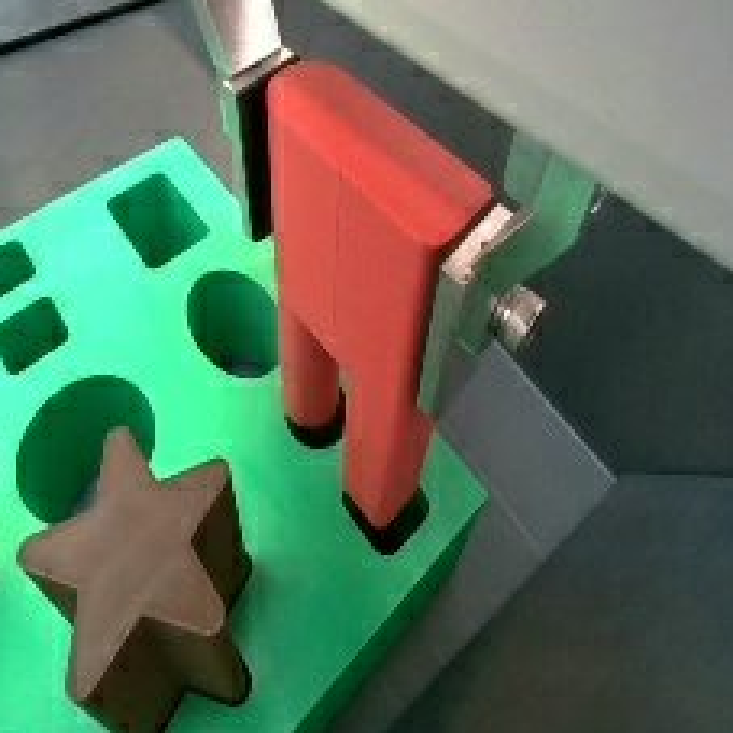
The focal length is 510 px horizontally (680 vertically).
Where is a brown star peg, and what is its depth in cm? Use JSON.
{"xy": [140, 589], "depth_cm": 11.9}
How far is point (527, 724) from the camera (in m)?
0.155
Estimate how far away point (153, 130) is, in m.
0.380
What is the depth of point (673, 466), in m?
0.231
